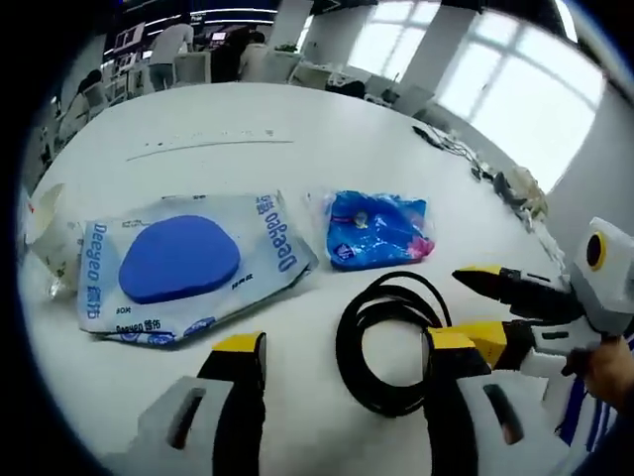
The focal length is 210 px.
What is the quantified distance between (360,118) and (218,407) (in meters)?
0.680

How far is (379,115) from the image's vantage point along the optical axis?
69.7 centimetres

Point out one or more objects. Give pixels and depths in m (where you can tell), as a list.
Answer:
- white table (208, 119): 0.302 m
- paper cup (50, 228)
- coiled black cable (388, 340)
- long thin strip (238, 143): 0.270 m
- small blue tissue pack (378, 227): 0.223 m

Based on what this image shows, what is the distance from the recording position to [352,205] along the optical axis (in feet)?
0.644

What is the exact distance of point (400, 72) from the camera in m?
2.120

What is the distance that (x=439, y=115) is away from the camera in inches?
72.28

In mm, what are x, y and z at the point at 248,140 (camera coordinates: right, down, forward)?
(-142, -166, 281)

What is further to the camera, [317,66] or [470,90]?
[317,66]

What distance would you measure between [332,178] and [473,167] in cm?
84.2

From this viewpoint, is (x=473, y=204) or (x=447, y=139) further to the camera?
(x=447, y=139)

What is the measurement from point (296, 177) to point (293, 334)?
0.192m

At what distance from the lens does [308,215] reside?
218mm

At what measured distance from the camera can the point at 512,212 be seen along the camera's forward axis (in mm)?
602

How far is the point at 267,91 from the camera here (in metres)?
0.524

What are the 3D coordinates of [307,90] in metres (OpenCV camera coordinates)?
(-0.120, -0.613, 0.663)

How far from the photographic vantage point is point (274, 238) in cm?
16.2

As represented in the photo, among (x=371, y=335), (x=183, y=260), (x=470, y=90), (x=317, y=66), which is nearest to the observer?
(x=183, y=260)

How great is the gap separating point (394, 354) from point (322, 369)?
0.200 feet
